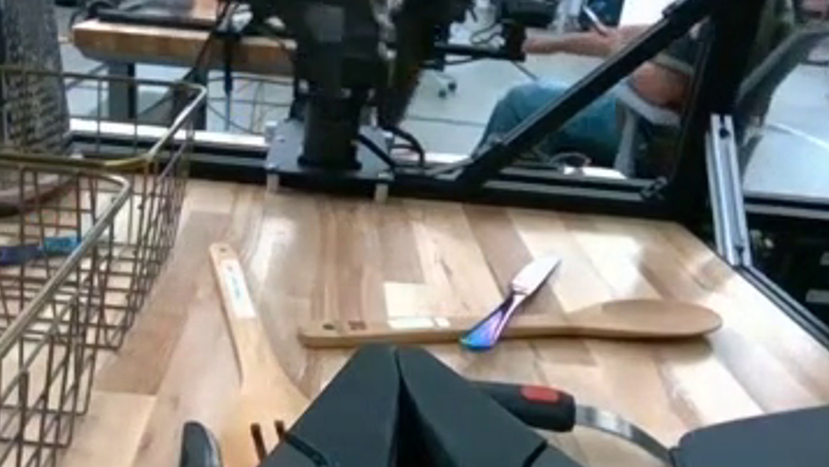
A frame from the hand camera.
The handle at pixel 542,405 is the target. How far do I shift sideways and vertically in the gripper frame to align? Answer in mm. 100 millimetres to the right, 147 millimetres down
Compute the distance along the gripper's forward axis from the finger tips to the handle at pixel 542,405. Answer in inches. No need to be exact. 10 inches
